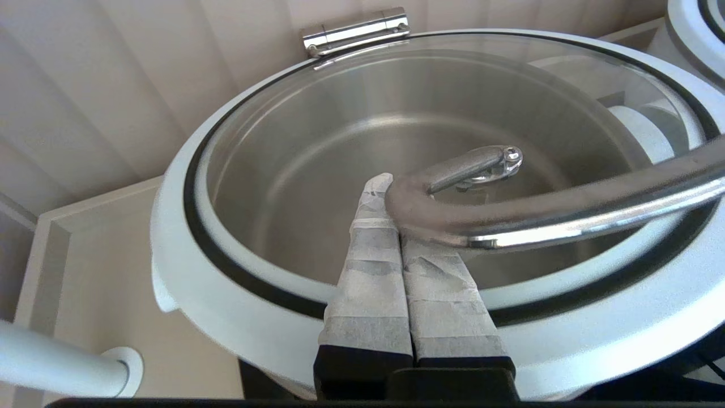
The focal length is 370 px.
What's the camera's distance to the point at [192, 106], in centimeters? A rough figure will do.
42
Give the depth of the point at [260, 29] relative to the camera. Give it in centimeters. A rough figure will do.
38
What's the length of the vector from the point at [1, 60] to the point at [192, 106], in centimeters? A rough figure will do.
16
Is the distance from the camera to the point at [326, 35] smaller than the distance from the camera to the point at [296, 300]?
Nope.
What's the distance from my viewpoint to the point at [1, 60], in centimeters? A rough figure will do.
34
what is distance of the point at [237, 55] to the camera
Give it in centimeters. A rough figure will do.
39
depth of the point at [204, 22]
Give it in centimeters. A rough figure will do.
36
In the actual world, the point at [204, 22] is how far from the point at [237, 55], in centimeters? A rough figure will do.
4
